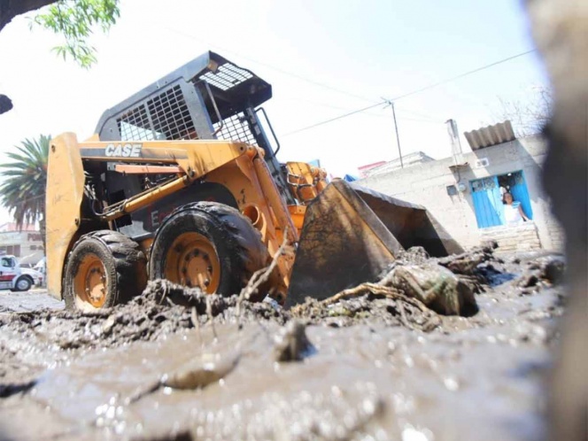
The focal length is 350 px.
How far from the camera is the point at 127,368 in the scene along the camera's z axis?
172 cm

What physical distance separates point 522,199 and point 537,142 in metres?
10.9

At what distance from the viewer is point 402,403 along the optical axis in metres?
1.01

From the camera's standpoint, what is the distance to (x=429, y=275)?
2109 millimetres

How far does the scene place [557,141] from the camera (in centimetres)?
57

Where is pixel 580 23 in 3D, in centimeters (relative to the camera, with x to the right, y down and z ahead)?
(39, -27, 47)

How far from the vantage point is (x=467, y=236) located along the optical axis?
10.5 metres

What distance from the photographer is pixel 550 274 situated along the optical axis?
2143mm

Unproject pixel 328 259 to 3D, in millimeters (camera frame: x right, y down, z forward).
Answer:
(274, 309, 2758)

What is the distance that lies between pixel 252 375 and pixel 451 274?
1342 mm

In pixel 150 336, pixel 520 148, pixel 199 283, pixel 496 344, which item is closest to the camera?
pixel 496 344

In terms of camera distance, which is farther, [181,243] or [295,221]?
[295,221]

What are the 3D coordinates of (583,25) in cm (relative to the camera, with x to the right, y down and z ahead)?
(39, -26, 47)

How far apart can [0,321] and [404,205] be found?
13.1ft

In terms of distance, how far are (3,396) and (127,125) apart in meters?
4.21

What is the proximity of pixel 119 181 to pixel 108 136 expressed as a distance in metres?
0.74

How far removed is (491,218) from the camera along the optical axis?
399 inches

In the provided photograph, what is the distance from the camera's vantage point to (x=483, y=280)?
102 inches

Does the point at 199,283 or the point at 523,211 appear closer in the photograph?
the point at 199,283

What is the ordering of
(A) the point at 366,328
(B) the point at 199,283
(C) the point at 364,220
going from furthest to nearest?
1. (B) the point at 199,283
2. (C) the point at 364,220
3. (A) the point at 366,328

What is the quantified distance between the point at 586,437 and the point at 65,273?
5178mm

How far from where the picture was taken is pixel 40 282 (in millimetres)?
21062
